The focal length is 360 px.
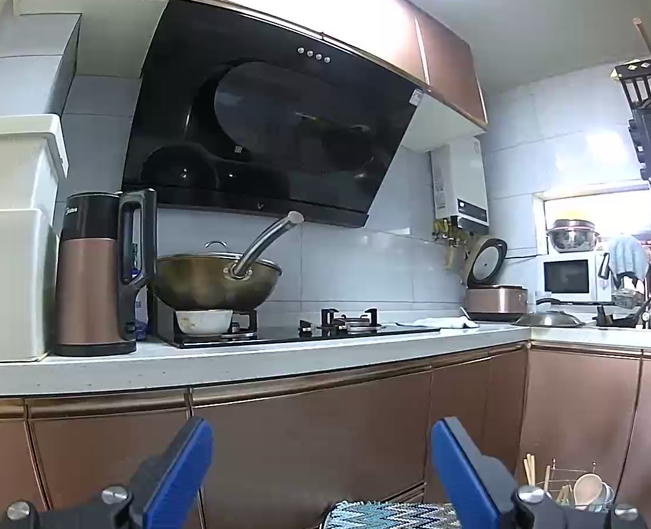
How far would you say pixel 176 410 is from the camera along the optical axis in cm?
47.8

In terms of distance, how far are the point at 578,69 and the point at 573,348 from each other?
1581 mm

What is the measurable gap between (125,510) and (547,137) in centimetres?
218.5

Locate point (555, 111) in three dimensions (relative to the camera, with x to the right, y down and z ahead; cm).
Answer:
(126.0, -91.2, 160.3)

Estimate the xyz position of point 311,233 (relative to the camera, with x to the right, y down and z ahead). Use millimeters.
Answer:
(-52, -116, 1343)

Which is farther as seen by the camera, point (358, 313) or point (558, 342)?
point (358, 313)

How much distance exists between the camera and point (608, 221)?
1.423 m

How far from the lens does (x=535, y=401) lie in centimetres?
110.1

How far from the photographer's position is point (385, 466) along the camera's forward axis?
712 mm

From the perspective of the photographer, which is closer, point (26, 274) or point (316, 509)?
point (26, 274)

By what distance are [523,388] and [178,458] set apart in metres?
1.354

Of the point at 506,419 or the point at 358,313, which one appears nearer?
the point at 506,419

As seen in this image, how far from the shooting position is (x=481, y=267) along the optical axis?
1.748 meters

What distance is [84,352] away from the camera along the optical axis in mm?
445

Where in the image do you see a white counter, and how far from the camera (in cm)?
(151,363), 46.4 cm

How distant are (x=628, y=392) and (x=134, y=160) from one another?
5.396 ft

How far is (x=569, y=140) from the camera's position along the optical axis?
60.89 inches

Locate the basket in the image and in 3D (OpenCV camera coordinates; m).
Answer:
(573,496), at (0.393, 0.338, 0.374)

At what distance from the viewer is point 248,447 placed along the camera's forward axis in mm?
538

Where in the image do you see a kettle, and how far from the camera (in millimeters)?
[98, 275], 484 millimeters
